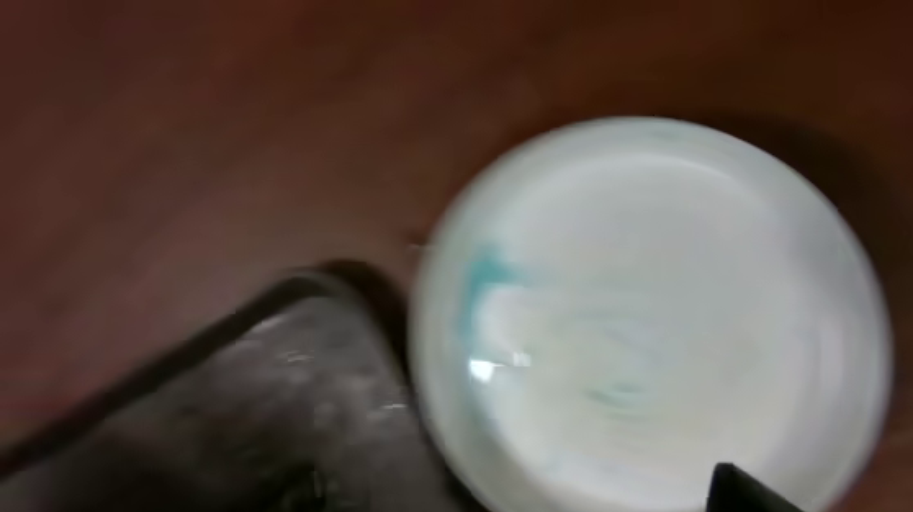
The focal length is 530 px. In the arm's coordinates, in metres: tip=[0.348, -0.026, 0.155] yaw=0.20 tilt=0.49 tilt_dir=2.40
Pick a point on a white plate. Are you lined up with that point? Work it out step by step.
White plate: pixel (652, 341)
Spot straight below the gripper: (621, 358)
Error right in the image ≈ 0.014 m
Error up in the image ≈ 0.008 m
Image right, in the arm's axes = (cos(yaw), sin(yaw)) = (cos(0.20), sin(0.20)) = (0.980, 0.199)
Image up, in the arm's axes = (-sin(yaw), cos(yaw)) = (-0.199, 0.980)
Move = error right · image right + error up · image up = 0.014 · (0.980, 0.199) + 0.008 · (-0.199, 0.980) = (0.012, 0.011) m
Goal = tip + move = (0.348, -0.026) + (0.012, 0.011) = (0.360, -0.015) m
Length of the move = √(0.012² + 0.011²) = 0.016 m
Lined up (within 0.02 m)? 0.016 < 0.02, so yes
